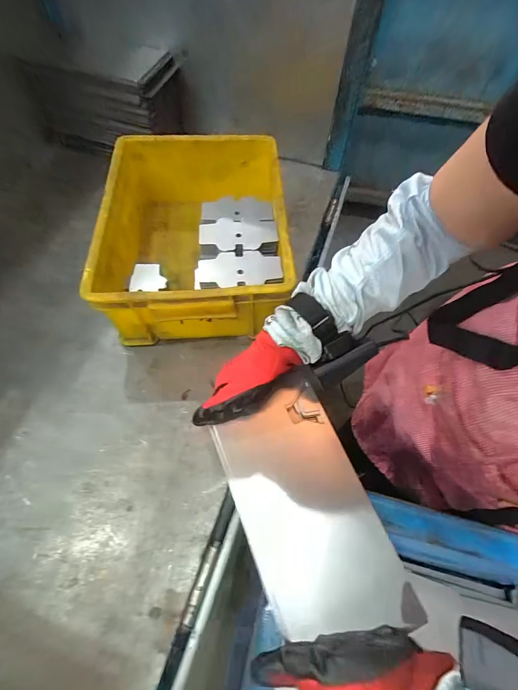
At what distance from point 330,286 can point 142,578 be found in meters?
0.373

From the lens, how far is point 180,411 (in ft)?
1.442

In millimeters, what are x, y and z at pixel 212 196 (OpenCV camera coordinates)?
(-90, -290, 632)

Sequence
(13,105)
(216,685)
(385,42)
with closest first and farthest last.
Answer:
(13,105), (216,685), (385,42)

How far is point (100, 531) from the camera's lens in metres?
0.373

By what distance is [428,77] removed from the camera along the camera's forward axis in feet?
4.202

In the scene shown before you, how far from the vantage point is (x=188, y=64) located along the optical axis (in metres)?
0.673

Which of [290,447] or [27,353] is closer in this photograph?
[290,447]

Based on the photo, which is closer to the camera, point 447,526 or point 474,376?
point 474,376

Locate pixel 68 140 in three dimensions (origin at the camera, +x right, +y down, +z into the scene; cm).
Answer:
(-42.4, -45.5, 71.8)

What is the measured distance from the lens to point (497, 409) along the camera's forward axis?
35.4cm

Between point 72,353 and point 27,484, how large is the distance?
18.3 cm

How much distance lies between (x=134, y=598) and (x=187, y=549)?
0.068 m

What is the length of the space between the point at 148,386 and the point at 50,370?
0.495ft

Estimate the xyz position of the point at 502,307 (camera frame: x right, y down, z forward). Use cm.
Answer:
(28.4, -4.4, 37.6)

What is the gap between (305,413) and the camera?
0.365m

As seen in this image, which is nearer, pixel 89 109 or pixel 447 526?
pixel 447 526

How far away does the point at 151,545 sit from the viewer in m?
0.368

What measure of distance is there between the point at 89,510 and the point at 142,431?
0.346ft

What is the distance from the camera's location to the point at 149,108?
624 millimetres

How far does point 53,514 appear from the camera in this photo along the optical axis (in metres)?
0.382

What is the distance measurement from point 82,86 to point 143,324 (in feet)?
1.708

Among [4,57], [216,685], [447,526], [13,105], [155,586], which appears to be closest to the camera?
[155,586]
